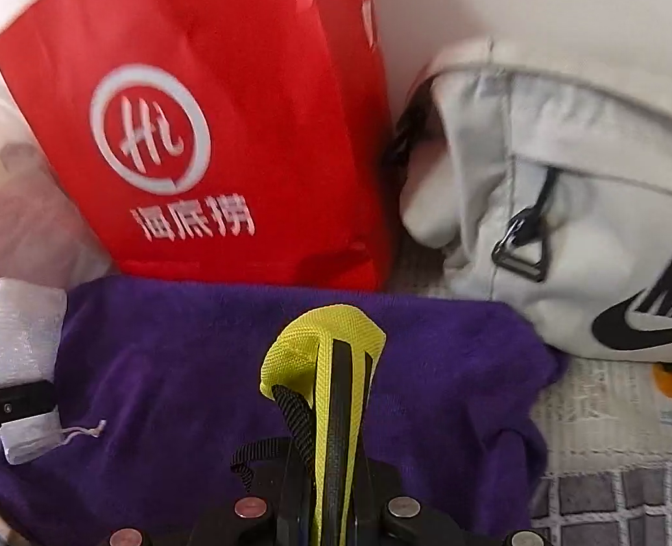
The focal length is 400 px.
Depth to point (368,428), please. Reply in plain English.
Answer: 20.9 cm, roughly.
Depth estimate for point (536,128), please. Reply in plain English.
Answer: Close to 16.7 cm.
how far is point (170,47) from point (536,128) in real life
Reply in plain English.
Answer: 18.1 cm or so.
Measure the straight-line distance from point (143,118) to point (368,428). Reply in plain English.
Answer: My estimate is 21.7 cm.
